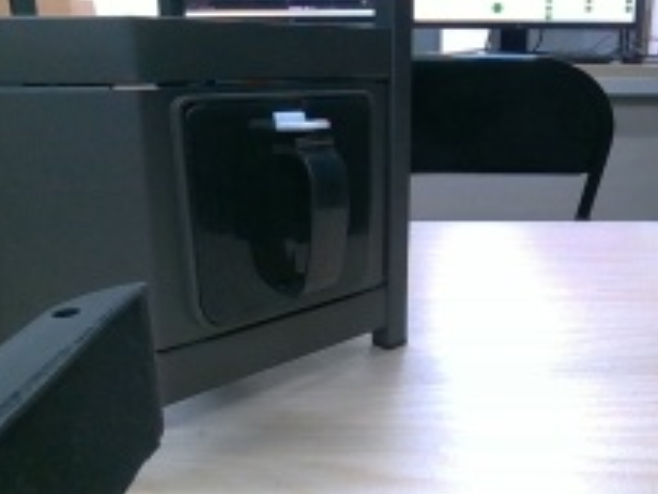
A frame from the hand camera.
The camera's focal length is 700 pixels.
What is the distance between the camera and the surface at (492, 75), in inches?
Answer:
39.2 in.
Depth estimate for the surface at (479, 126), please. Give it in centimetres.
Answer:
103.1 cm.
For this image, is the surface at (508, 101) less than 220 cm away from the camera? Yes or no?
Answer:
Yes.
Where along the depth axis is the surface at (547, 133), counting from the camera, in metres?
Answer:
1.022 m.
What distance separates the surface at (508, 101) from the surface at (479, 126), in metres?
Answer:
0.056 m.
